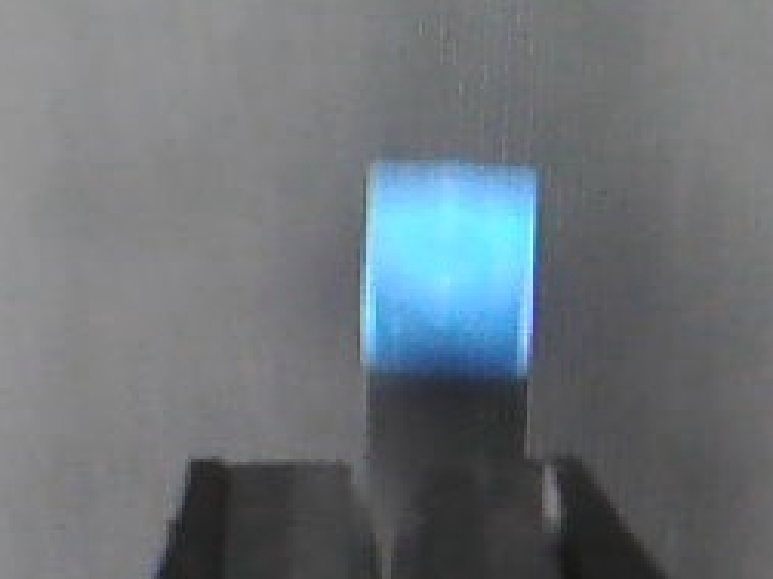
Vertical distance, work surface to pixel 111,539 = 0.000 m
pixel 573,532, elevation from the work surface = 0.202 m
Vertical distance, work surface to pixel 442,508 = 0.199 m
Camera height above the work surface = 0.316 m
